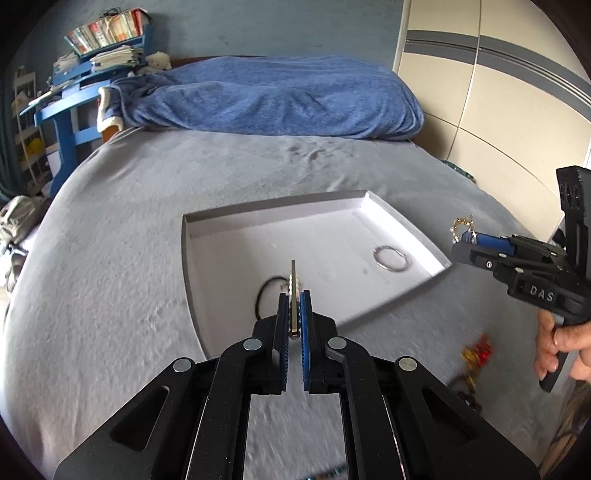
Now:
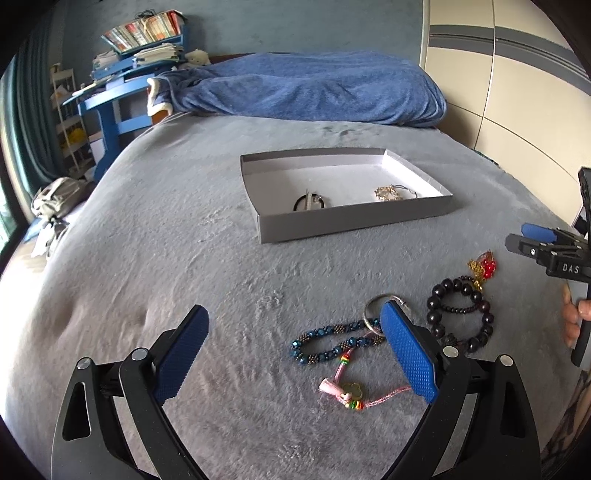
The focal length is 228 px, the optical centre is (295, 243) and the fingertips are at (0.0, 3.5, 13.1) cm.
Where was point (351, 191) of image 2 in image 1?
[327, 262]
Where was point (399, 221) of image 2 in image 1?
[389, 311]
